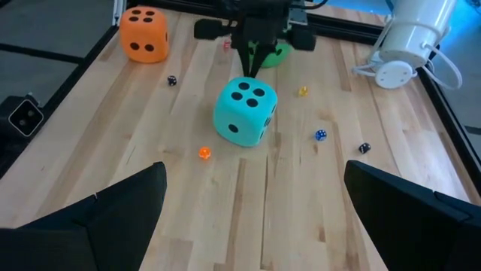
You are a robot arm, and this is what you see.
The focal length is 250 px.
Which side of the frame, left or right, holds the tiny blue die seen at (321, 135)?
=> right
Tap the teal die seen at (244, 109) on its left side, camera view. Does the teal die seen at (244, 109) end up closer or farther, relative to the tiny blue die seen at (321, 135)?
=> closer
